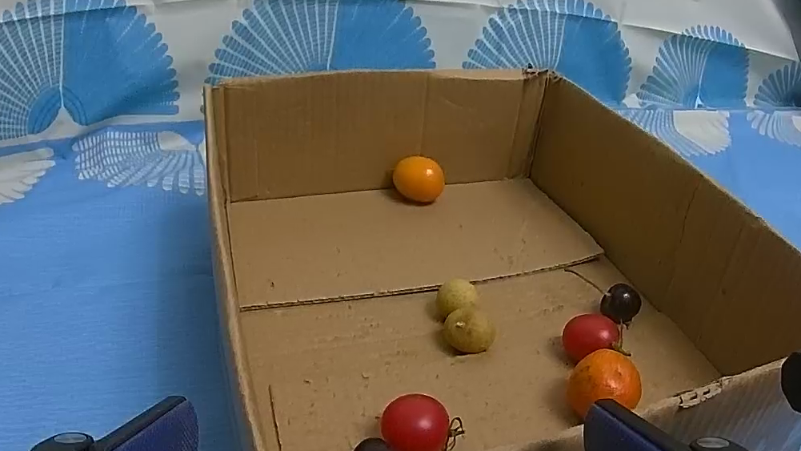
Cropping slivers off the image's upper edge, which object is lost sooner, the red tomato located at (414, 422) or the small orange located at (418, 178)?

the small orange

Which way could the mandarin located at (604, 382) slide in the image and risk hitting the small orange located at (418, 178), right or left?

left

If the mandarin located at (604, 382) were pushed to the right in the image, would it end up nearer the photo's centre?

no

